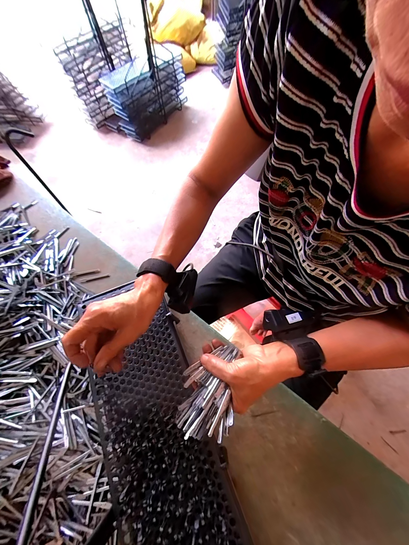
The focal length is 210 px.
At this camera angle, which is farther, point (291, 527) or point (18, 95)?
point (18, 95)

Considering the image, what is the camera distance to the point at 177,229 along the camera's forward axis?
0.33m

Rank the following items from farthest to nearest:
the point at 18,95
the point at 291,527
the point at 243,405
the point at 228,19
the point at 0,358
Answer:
the point at 228,19 → the point at 18,95 → the point at 0,358 → the point at 291,527 → the point at 243,405

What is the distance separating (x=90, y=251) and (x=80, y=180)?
3.736ft

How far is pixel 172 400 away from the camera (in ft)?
1.03

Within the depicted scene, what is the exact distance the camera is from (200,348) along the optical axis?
40.4 centimetres

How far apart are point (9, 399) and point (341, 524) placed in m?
0.54

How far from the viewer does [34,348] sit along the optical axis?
0.39 metres

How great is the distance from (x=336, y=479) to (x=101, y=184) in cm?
163.0

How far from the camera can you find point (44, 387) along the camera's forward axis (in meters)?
0.37

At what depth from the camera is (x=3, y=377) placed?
1.180ft

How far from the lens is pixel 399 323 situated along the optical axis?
0.29m

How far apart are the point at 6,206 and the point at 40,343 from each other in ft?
1.36

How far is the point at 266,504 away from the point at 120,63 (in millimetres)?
2142

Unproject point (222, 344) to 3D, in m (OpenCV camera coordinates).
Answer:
(0.027, 0.110, 0.323)

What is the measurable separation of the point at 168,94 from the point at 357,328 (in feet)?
6.14

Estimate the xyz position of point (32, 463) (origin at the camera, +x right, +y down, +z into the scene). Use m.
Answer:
(-0.257, 0.287, 0.316)

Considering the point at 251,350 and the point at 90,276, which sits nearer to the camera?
the point at 251,350

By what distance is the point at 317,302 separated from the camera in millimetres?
404

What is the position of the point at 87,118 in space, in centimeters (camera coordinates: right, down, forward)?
(-79.2, -103.8, 142.5)

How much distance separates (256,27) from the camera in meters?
0.19

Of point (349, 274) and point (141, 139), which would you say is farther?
point (141, 139)

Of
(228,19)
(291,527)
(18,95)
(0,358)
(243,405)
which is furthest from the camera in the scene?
(228,19)
